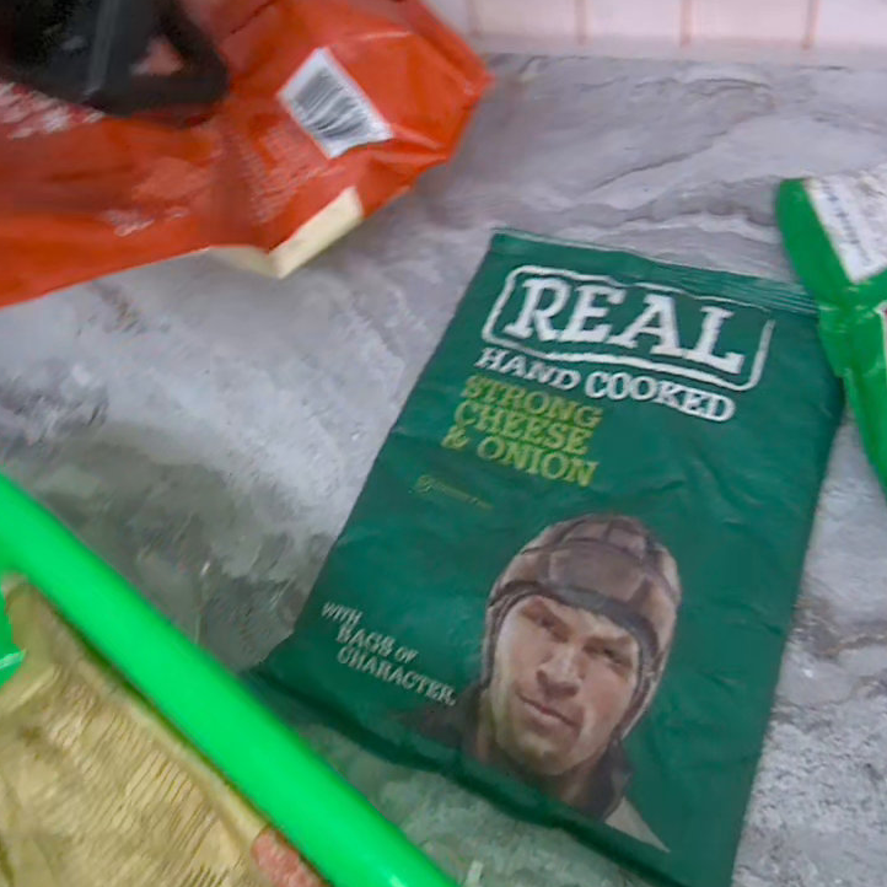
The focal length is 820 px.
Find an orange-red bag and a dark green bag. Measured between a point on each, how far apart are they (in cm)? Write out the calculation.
Orange-red bag: pixel (1, 197), depth ≈ 33.3 cm
Dark green bag: pixel (542, 632), depth ≈ 32.7 cm
Gap in the image plane ≈ 27.2 cm
Depth gap = 33.3 - 32.7 = 0.6 cm
Straight-line distance = √(gap in the image plane² + depth gap²) = √(27.2² + 0.6²) = 27.2 cm
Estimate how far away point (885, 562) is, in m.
0.336
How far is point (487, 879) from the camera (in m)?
0.302
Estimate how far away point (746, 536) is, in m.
0.339
